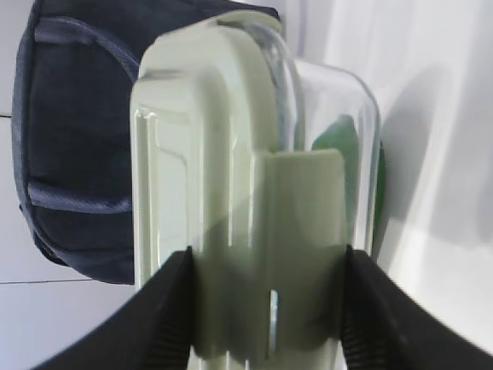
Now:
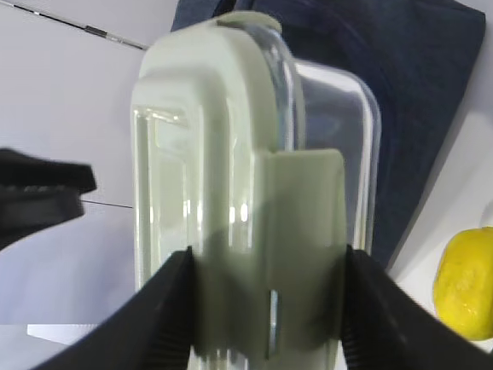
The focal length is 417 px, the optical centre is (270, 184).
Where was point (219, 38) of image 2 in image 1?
moved
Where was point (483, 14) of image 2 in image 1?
[272, 7]
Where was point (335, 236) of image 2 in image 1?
moved
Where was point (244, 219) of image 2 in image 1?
moved
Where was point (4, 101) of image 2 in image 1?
out of view
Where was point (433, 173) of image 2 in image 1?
hidden
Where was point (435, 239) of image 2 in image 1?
hidden
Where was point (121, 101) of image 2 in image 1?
hidden
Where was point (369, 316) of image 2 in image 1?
on the gripper
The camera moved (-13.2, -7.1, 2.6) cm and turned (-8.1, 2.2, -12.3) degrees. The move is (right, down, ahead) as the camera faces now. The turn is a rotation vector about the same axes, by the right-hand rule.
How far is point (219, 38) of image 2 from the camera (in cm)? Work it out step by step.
Same point in image 1: it moved, so can't triangulate
Depth by eye ≈ 10.1 cm
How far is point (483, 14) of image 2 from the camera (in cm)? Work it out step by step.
Same point in image 1: (272, 7)
Lens distortion: small
Corrected for the turn = (272, 7) rotated by (8.1, -2.2, 12.3) degrees = (303, -64)
Disparity in x = 303 − 483 = -180 px
Pixels from centre = 303 − 270 = 33 px
Depth = (focal length × move right − pixels from centre × move ahead) ÷ disparity = (417 × (-13.2) − 33 × 2.6) ÷ (-180) = (-5504.4 − 85.8) ÷ (-180) = -5590.2 ÷ (-180) = 31.1 cm
